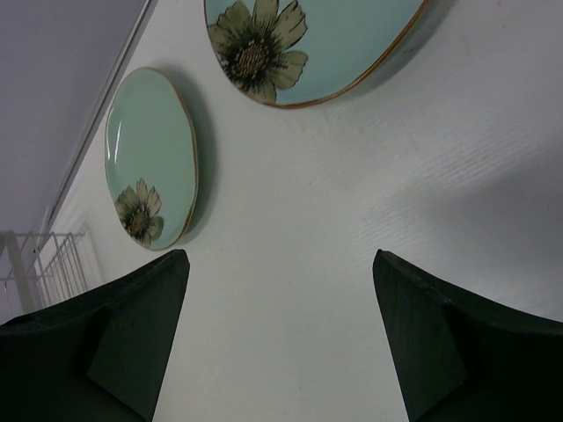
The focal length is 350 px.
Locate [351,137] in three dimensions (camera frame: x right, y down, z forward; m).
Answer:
(0.049, -0.048, 0.231)

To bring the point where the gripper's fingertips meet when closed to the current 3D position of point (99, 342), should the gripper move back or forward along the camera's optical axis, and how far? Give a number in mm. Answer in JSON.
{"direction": "back", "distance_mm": 69}

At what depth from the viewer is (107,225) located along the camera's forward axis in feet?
1.684

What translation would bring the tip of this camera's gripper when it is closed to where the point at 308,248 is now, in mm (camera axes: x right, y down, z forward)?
(23, 9, 117)

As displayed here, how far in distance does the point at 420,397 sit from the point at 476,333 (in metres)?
0.040

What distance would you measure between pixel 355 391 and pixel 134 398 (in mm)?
198

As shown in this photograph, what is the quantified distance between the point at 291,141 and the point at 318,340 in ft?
0.512

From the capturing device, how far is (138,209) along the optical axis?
0.422m

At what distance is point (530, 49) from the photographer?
163 mm

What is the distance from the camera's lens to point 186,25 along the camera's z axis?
337 millimetres

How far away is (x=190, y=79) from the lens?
13.47 inches

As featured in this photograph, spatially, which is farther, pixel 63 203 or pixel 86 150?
pixel 63 203

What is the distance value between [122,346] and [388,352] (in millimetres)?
190

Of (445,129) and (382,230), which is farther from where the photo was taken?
(382,230)

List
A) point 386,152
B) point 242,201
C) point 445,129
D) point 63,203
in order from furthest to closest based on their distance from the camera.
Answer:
1. point 63,203
2. point 242,201
3. point 386,152
4. point 445,129

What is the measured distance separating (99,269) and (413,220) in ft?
1.680

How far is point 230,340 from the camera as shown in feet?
1.133

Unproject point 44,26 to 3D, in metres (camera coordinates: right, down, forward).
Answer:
(-0.253, -0.198, 0.371)

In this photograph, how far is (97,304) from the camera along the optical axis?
8.6 centimetres

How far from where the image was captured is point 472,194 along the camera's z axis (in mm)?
187

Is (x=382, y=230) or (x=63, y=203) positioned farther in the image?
(x=63, y=203)

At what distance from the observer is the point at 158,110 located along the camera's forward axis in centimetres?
36.1

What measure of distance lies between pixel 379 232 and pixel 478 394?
15.9 cm

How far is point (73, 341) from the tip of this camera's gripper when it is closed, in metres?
0.090

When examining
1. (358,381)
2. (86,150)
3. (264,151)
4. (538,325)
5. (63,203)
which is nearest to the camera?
(538,325)

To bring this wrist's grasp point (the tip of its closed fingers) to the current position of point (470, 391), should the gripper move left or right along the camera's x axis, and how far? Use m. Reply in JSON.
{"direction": "right", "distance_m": 0.041}

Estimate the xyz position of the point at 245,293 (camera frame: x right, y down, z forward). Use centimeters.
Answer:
(-3.0, 7.7, 32.1)
